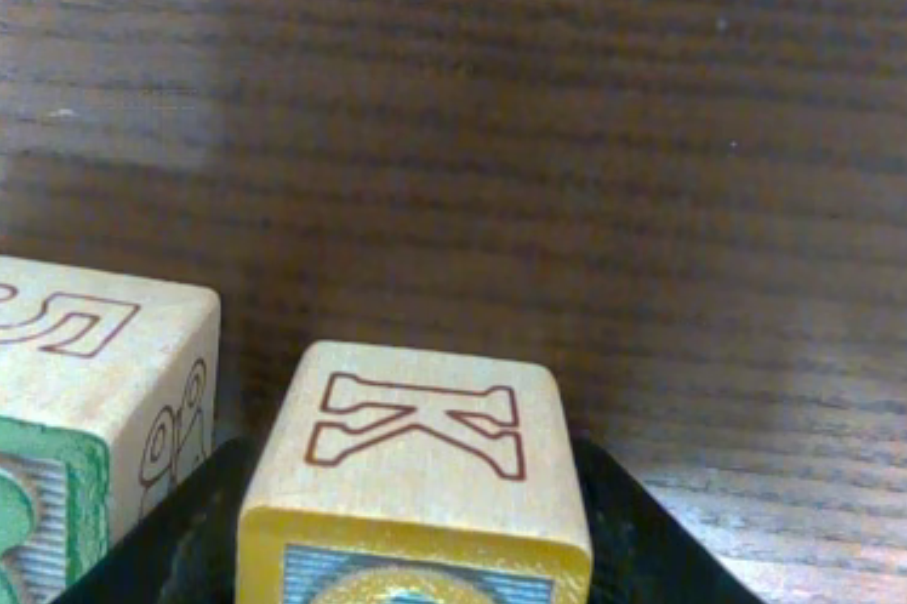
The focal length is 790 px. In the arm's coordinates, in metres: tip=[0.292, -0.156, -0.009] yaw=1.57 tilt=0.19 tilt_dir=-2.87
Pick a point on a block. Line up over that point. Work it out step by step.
Block: at (413, 532)
Going straight down, the gripper lands at: (394, 474)
Gap right in the image ≈ 0.004 m
Gap up in the image ≈ 0.015 m (measured in the arm's xy plane; from this camera angle, the point appears below the landing spot)
Image right, in the arm's axes = (cos(yaw), sin(yaw)) = (cos(1.57), sin(1.57)) = (0.001, 1.000)
Image up, in the arm's axes = (-sin(yaw), cos(yaw)) = (-1.000, 0.001)
Move = gap right * image right + gap up * image up = 0.004 * (0.001, 1.000) + 0.015 * (-1.000, 0.001) = (-0.015, 0.004) m
New position = tip + move = (0.292, -0.156) + (-0.015, 0.004) = (0.277, -0.152) m
Length of the move = sqrt((-0.015)^2 + 0.004^2) = 0.016 m
Lined up before the move (within 0.02 m)? 0.016 < 0.02, so yes
